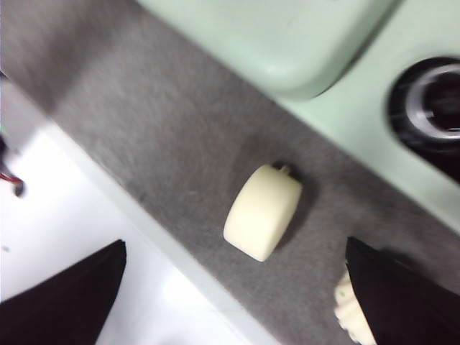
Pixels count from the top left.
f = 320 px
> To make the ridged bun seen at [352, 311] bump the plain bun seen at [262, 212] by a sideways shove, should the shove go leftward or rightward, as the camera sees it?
leftward
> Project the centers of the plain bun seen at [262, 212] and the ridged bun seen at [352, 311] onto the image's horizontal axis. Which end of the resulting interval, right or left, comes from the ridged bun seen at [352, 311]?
right
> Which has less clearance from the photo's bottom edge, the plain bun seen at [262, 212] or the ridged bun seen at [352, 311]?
the ridged bun
